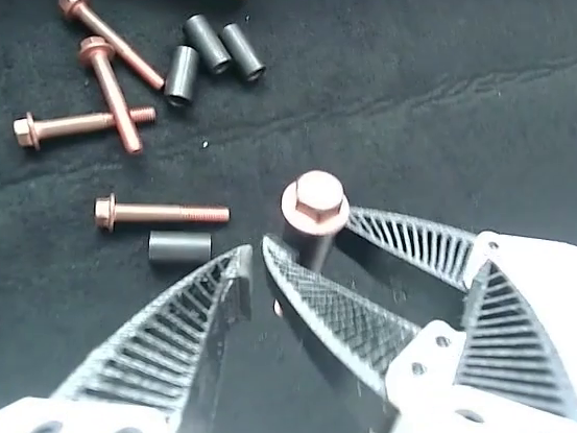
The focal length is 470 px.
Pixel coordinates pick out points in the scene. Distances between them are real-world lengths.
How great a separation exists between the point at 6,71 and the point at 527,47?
40.0 cm

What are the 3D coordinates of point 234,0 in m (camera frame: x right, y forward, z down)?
(-0.037, 0.323, -0.149)

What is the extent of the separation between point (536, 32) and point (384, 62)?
16.6 centimetres

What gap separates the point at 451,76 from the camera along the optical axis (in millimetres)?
374

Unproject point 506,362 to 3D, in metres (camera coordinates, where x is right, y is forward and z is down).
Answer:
(0.043, 0.096, 0.029)

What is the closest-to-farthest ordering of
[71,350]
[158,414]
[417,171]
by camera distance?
1. [158,414]
2. [71,350]
3. [417,171]

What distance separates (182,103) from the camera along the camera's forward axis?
29.6 centimetres

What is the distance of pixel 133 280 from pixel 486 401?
0.732ft

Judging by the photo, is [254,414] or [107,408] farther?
[254,414]

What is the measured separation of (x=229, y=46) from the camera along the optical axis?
1.026ft

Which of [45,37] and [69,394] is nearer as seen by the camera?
[69,394]

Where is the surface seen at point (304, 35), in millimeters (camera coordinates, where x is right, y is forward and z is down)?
(11, 336, -130)

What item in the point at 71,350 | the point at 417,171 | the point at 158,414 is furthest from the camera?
the point at 417,171

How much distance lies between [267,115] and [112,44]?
0.341 feet

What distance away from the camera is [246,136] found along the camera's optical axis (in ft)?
1.012

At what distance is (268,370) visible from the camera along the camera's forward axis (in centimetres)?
28.7

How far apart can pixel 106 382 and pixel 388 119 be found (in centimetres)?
30.0

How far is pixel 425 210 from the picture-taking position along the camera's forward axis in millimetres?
348

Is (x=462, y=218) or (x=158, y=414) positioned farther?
(x=462, y=218)

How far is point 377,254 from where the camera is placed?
0.162 meters

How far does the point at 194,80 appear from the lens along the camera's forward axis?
0.296 metres

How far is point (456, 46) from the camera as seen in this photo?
1.252 ft

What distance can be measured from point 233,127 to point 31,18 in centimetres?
13.2
